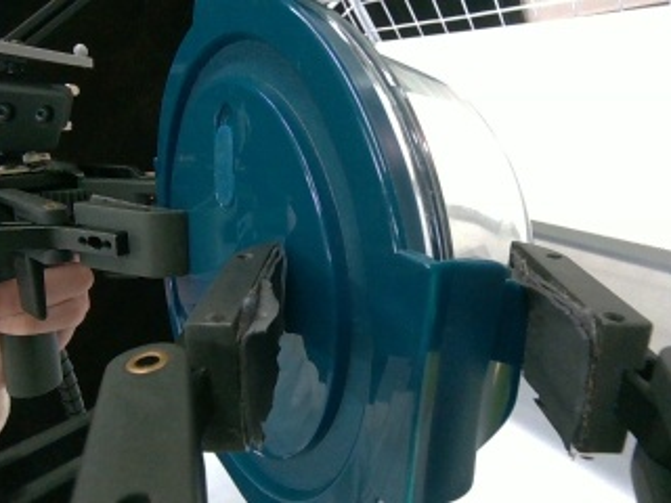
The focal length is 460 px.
1. Please compute the straight-line distance between the lid at (269, 158) and the spot at pixel (437, 250). Answer in mm. Digits only.
48
2. Find the distance between the spot at pixel (357, 198) and the camera. Answer in mm. Digits only.
83
3. Based on this photo, what's the distance between the spot at pixel (149, 369) and the spot at pixel (357, 198) (mm)? Digits only.
44
4. Which is further into the scene, the lid at (269, 158) or the spot at pixel (437, 250)?
lid at (269, 158)
5. How far back from the lens is the spot at pixel (338, 405) (mm)? Digits only.
95
6. how far away is the spot at pixel (149, 369) from the camera in this shot
Answer in mm. Digits only.
65
7. Along the viewing direction, how far away is the spot at pixel (101, 233) (mm)? Digits only.
154
8. In three-dimensional space, how far apart are the spot at pixel (296, 172) and the spot at pixel (615, 321) (mm)? Digits only.
63
